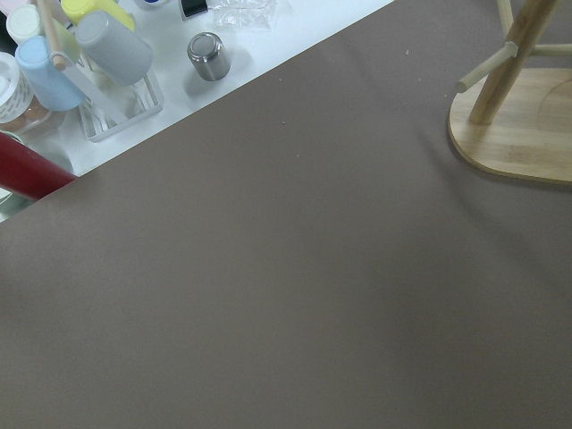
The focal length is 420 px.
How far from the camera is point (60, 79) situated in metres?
0.565

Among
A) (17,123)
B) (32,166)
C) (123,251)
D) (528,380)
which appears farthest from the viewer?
(17,123)

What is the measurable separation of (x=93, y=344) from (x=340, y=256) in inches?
11.83

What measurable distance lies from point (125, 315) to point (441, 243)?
36.3cm

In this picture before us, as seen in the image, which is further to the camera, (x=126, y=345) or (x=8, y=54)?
(x=8, y=54)

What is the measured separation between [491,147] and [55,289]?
1.749 ft

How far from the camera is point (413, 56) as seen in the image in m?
0.514

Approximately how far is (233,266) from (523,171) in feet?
1.087

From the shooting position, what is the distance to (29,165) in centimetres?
55.2

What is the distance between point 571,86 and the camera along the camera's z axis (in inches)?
18.11

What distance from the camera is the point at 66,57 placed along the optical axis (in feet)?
1.735

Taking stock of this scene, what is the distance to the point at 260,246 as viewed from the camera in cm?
47.7

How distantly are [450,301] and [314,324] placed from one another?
14.2 cm

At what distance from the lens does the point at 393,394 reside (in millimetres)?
409

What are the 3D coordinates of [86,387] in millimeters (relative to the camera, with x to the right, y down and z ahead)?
(-224, 191, 464)

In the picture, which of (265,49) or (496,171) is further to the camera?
(265,49)

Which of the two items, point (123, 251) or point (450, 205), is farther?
point (123, 251)

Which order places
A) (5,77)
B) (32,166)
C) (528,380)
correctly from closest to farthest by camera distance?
(528,380) → (32,166) → (5,77)

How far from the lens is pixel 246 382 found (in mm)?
436

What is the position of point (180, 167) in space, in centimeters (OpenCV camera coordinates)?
(-13.3, -6.2, 52.5)

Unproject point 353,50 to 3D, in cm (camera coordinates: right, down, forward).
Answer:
(8.5, -21.3, 53.1)

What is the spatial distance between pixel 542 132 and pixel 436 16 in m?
0.199

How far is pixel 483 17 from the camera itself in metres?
0.512
